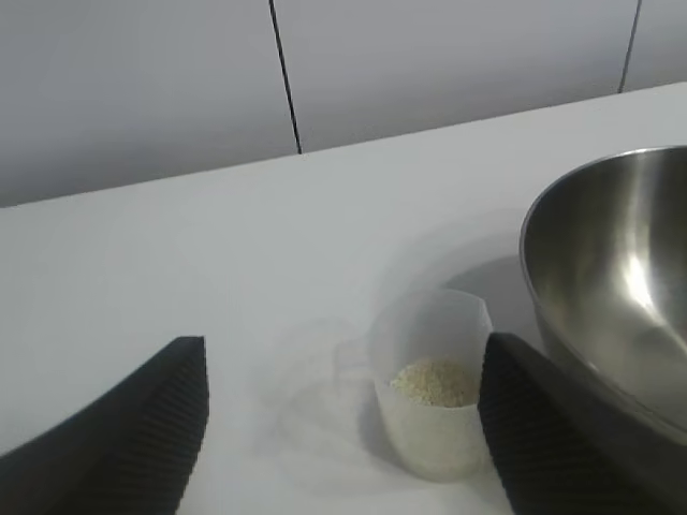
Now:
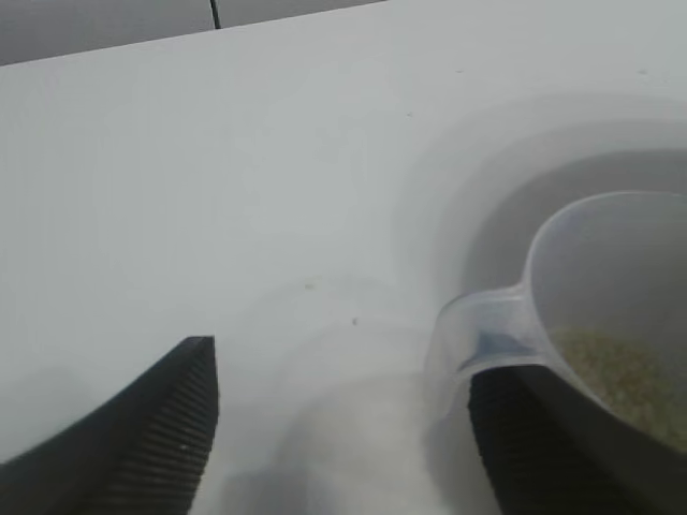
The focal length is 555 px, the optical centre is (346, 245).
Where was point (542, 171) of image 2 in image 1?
[484, 255]
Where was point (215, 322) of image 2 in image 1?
[264, 340]
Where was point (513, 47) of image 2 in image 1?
[491, 164]
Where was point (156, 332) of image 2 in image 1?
[232, 343]
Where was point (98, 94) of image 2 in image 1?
[214, 195]
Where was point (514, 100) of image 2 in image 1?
[480, 204]
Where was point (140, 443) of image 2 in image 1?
on the gripper
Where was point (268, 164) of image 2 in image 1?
[309, 245]
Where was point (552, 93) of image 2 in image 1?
[507, 200]
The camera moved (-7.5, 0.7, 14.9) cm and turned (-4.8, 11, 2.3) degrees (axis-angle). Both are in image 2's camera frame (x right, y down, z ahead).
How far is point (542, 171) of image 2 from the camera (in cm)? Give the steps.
Same point in image 1: (484, 255)
Lens distortion: small
Corrected for the turn = (484, 255) rotated by (4.8, -11, -2.3) degrees = (374, 205)
Disparity in x = 374 - 542 = -168 px
Pixels from centre = 374 - 346 = 28 px
Depth = (focal length * move right - pixels from centre * move ahead) / disparity = (555 * (-7.5) - 28 * 14.9) / (-168) = (-4162.5 - 417.2) / (-168) = -4579.7 / (-168) = 27.3 cm
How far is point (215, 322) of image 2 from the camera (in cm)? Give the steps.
Same point in image 1: (264, 340)
Lens distortion: small
Corrected for the turn = (264, 340) rotated by (4.8, -11, -2.3) degrees = (155, 301)
Disparity in x = 155 - 215 = -60 px
Pixels from centre = 155 - 346 = -191 px
Depth = (focal length * move right - pixels from centre * move ahead) / disparity = (555 * (-7.5) - (-191) * 14.9) / (-60) = (-4162.5 - (-2845.9)) / (-60) = -1316.6 / (-60) = 21.9 cm
